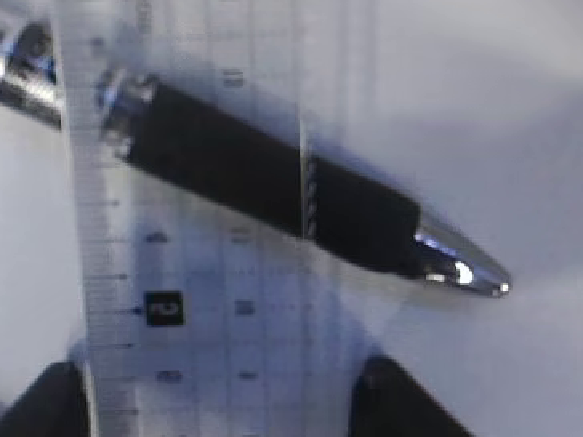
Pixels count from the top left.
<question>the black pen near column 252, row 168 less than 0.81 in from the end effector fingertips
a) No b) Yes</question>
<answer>a</answer>
